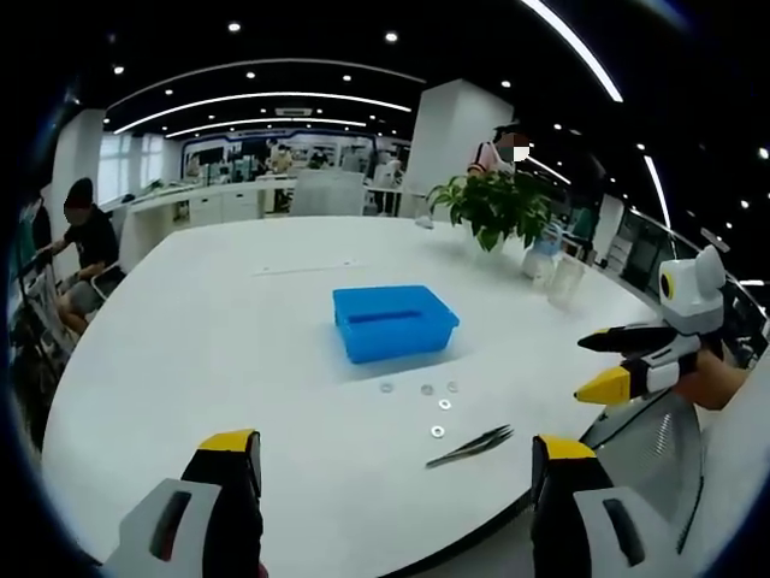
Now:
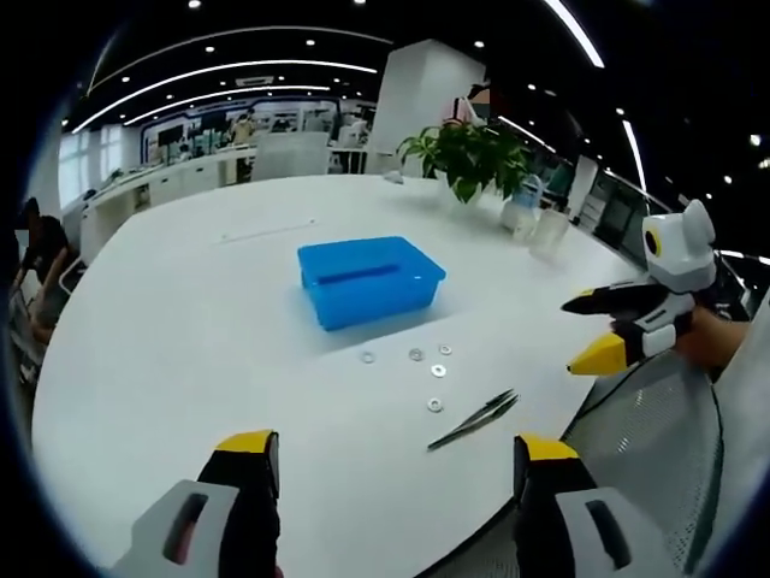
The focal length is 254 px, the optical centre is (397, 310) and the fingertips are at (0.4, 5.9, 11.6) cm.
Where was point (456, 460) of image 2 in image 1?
[451, 479]
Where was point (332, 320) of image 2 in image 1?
[359, 355]
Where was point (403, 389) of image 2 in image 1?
[413, 417]
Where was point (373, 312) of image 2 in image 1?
[394, 351]
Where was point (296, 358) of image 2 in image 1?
[324, 384]
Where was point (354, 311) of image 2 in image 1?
[378, 348]
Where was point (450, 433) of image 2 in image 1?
[448, 455]
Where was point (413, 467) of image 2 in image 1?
[412, 480]
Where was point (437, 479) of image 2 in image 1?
[432, 492]
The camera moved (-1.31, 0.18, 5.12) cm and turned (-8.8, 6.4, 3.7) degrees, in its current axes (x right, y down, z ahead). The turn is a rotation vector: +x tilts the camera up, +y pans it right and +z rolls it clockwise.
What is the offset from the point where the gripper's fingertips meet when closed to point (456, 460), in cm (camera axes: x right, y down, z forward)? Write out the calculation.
Same point in image 1: (451, 479)
Lens distortion: too large to triangulate
Depth ≈ 19.2 cm
Right of the camera ≈ 5.2 cm
Down from the camera ≈ 13.2 cm
From the fingertips = (right, down, depth) − fingertips = (5.2, 13.2, 19.2) − (0.4, 5.9, 11.6) = (4.8, 7.3, 7.6) cm
Between the fingers? no
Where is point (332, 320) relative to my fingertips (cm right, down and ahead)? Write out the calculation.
Same point in image 1: (359, 355)
Lens distortion: small
With the camera's turn undone = (359, 355) rotated by (8.8, -6.4, -3.7) degrees = (332, 319)
Disparity in y = 319 − 320 = -1 px, too small to triangulate
Depth ≈ 27.8 cm
Right of the camera ≈ -7.3 cm
Down from the camera ≈ 1.2 cm
From the fingertips = (right, down, depth) − fingertips = (-7.3, 1.2, 27.8) − (0.4, 5.9, 11.6) = (-7.7, -4.7, 16.2) cm
Between the fingers? no
